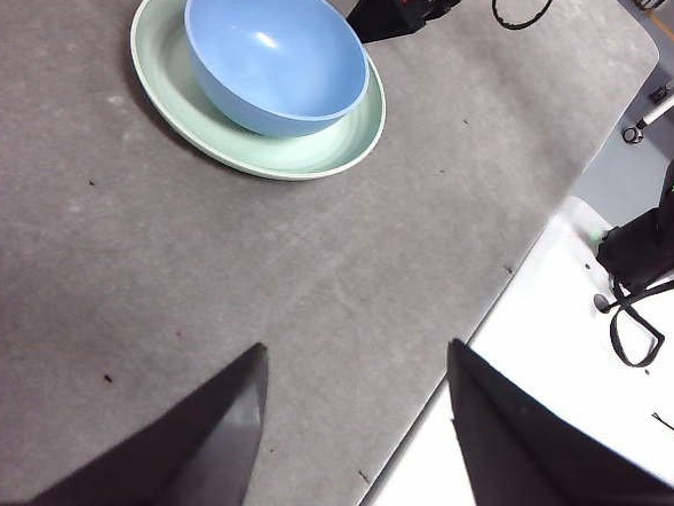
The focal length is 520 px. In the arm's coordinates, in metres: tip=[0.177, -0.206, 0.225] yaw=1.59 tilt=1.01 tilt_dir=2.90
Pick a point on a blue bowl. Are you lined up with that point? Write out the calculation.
Blue bowl: pixel (276, 55)
Going straight down, the gripper lands at: (216, 486)
Offset right in the image ≈ -0.005 m, ignoring height (the point only appears right of the landing spot because of the viewpoint)
Offset up in the image ≈ 0.328 m
Image right, in the arm's axes = (cos(yaw), sin(yaw)) = (cos(1.59), sin(1.59)) = (-0.019, 1.000)
Image up, in the arm's axes = (-sin(yaw), cos(yaw)) = (-1.000, -0.019)
Move = offset right × image right + offset up × image up = -0.005 × (-0.019, 1.000) + 0.328 × (-1.000, -0.019) = (-0.328, -0.011) m
Goal = tip + move = (0.177, -0.206) + (-0.328, -0.011) = (-0.151, -0.217) m
Length of the move = √((-0.328)² + (-0.011)²) = 0.328 m
Lined up (within 0.02 m)? 0.328 ≥ 0.02, so no
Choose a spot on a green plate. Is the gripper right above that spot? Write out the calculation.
Green plate: pixel (327, 150)
Going straight down, the gripper lands at: (216, 486)
Offset right in the image ≈ 0.049 m
Offset up in the image ≈ 0.247 m
Image right, in the arm's axes = (cos(yaw), sin(yaw)) = (cos(1.59), sin(1.59)) = (-0.019, 1.000)
Image up, in the arm's axes = (-sin(yaw), cos(yaw)) = (-1.000, -0.019)
Move = offset right × image right + offset up × image up = 0.049 × (-0.019, 1.000) + 0.247 × (-1.000, -0.019) = (-0.248, 0.044) m
Goal = tip + move = (0.177, -0.206) + (-0.248, 0.044) = (-0.071, -0.162) m
Length of the move = √((-0.248)² + 0.044²) = 0.252 m
Lined up (within 0.02 m)? 0.252 ≥ 0.02, so no
